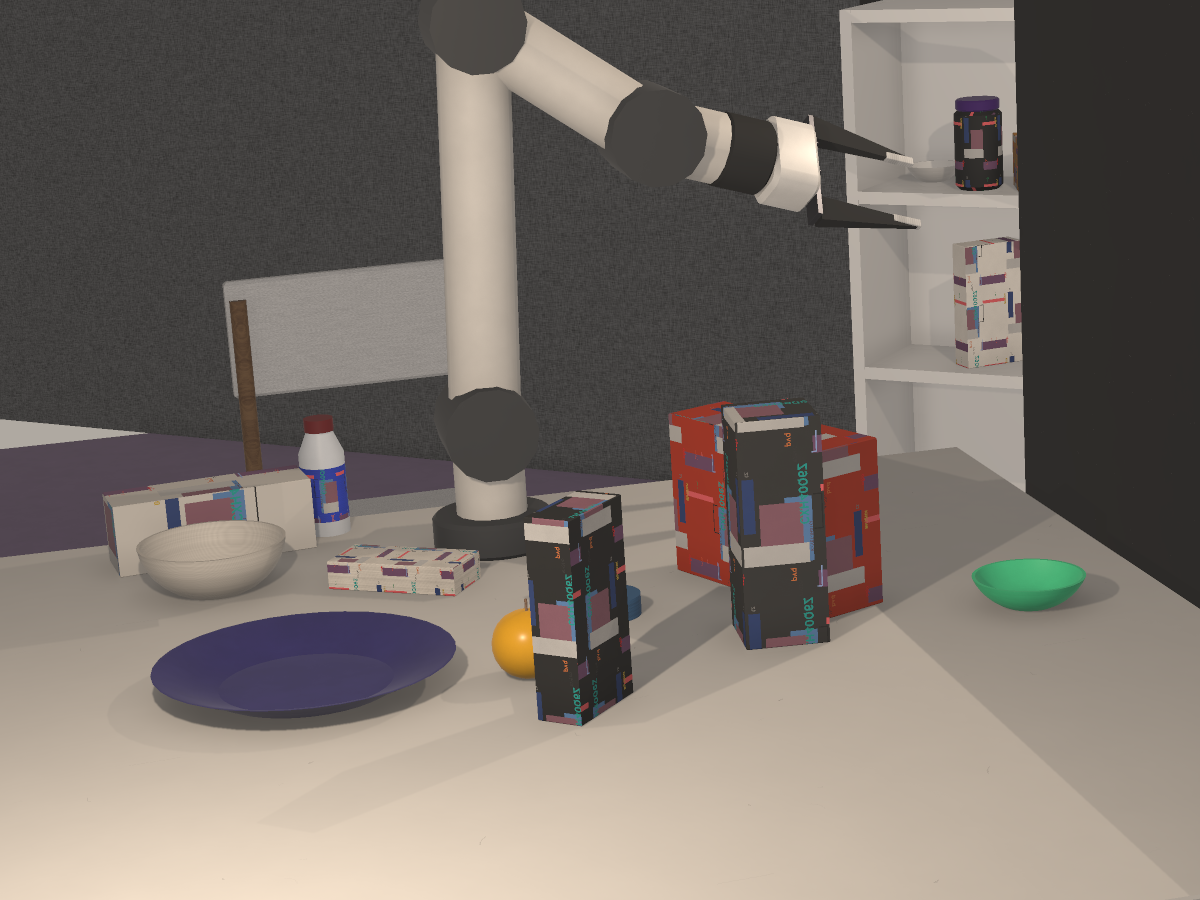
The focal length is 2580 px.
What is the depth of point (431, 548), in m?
2.45
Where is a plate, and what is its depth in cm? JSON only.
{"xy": [303, 663], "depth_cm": 221.5}
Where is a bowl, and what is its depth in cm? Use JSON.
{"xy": [212, 544], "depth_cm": 251.0}
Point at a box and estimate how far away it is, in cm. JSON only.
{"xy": [209, 503], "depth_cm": 253.4}
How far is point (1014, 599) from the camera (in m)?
2.22
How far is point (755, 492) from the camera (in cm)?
215.4
